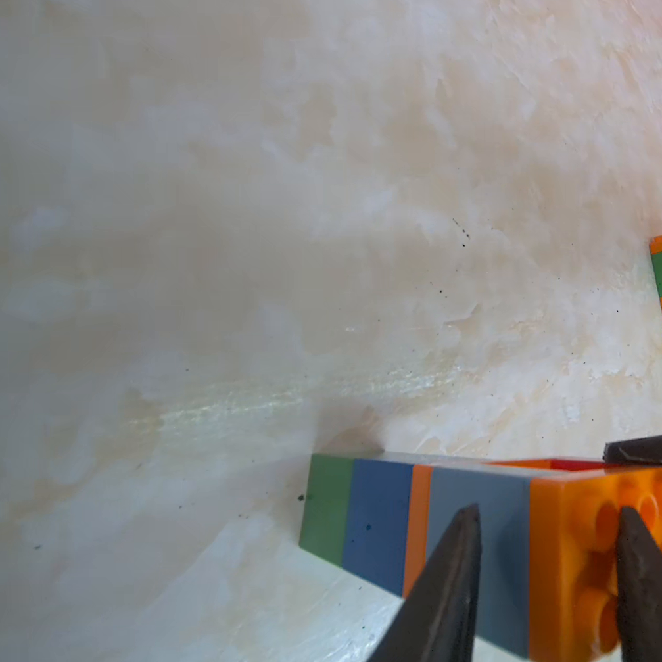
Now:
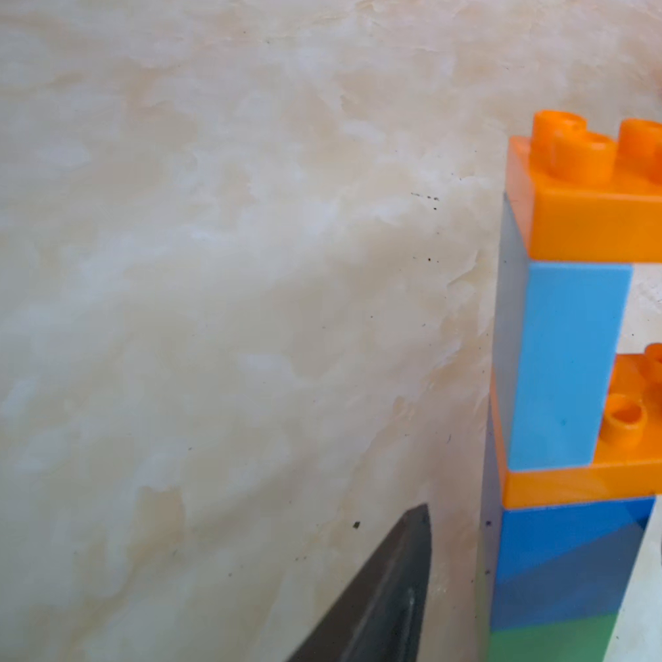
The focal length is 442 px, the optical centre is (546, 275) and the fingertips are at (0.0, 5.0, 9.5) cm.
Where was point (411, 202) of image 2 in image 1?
[449, 228]
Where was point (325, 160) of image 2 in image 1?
[402, 138]
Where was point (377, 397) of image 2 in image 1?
[353, 398]
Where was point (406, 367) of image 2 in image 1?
[385, 382]
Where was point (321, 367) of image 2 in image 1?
[322, 347]
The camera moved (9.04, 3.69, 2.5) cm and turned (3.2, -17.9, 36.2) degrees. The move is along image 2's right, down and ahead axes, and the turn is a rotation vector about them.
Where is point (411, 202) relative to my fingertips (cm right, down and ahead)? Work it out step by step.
Match in image 1: (449, 228)
Lens distortion: small
Corrected for the turn = (449, 228) rotated by (-3.2, 17.9, -36.2) degrees = (579, 275)
Parallax in x = 579 - 411 = 168 px
Pixels from centre = 579 - 546 = 33 px
Depth = (focal length * move right - pixels from centre * move ahead) / parallax = (442 * 9.04 - 33 * 2.5) / 168 = (3995.68 - 82.5) / 168 = 3913.18 / 168 = 23.3 cm
Right of the camera: about -7.1 cm
Down from the camera: about -3.6 cm
Offset = (right, down, depth) - fingertips = (-7.1, -3.6, 23.3) - (0.0, 5.0, 9.5) = (-7.1, -8.6, 13.8) cm
Would the fingertips close on that exact spot? no
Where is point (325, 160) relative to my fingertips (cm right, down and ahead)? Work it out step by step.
Match in image 1: (402, 138)
Lens distortion: small
Corrected for the turn = (402, 138) rotated by (-3.2, 17.9, -36.2) degrees = (496, 234)
Parallax in x = 496 - 325 = 171 px
Pixels from centre = 496 - 546 = -50 px
Depth = (focal length * move right - pixels from centre * move ahead) / parallax = (442 * 9.04 - (-50) * 2.5) / 171 = (3995.68 - (-125)) / 171 = 4120.68 / 171 = 24.1 cm
Right of the camera: about -12.1 cm
Down from the camera: about -5.9 cm
Offset = (right, down, depth) - fingertips = (-12.1, -5.9, 24.1) - (0.0, 5.0, 9.5) = (-12.1, -10.9, 14.6) cm
Would the fingertips close on that exact spot? no
